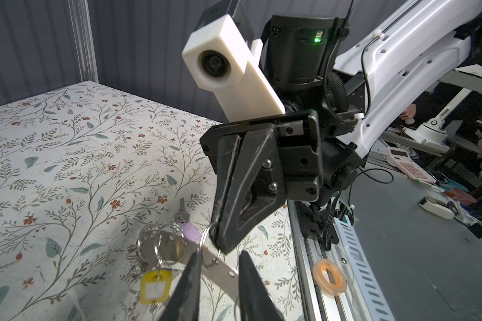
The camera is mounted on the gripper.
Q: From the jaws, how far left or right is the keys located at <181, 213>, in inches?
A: 2.5 left
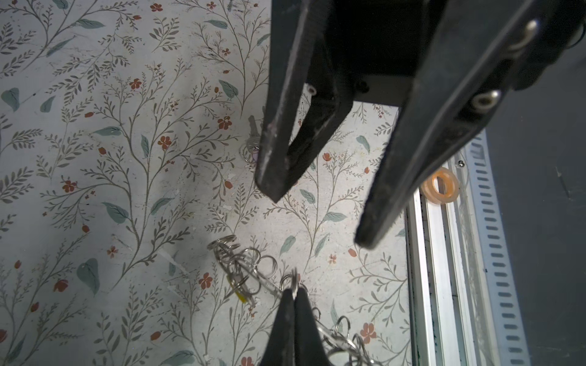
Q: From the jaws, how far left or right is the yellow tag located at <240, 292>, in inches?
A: 2.2 left
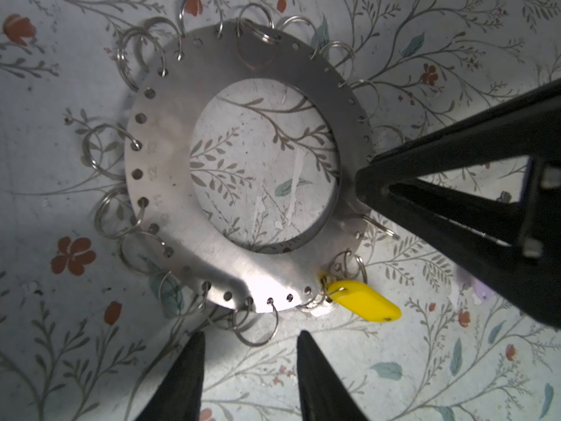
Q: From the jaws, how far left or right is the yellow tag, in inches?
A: 2.5 right
